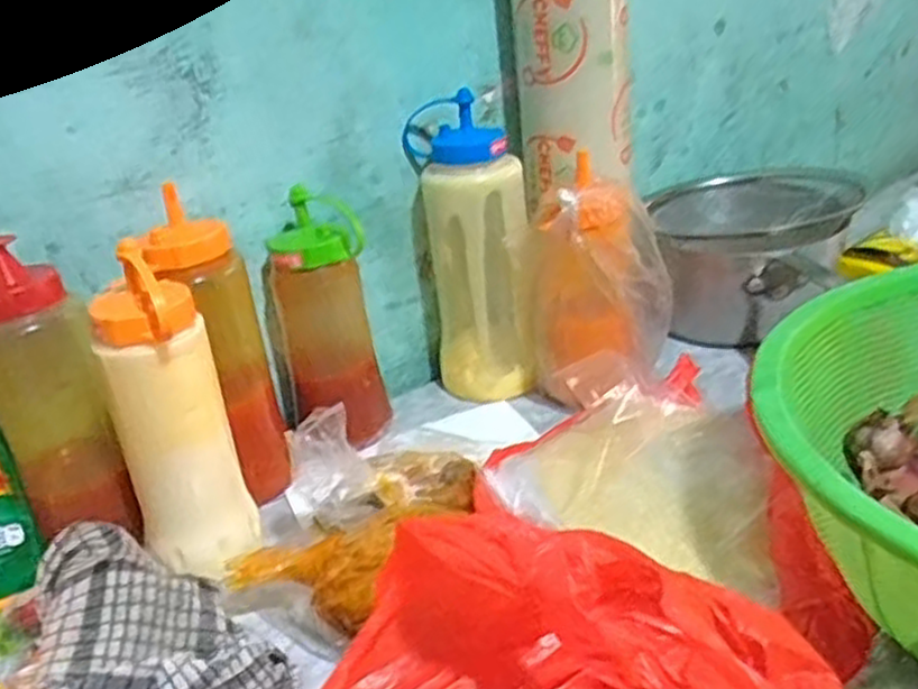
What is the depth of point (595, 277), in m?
0.655
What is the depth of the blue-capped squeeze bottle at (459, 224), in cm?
72.1
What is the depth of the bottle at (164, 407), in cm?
53.9
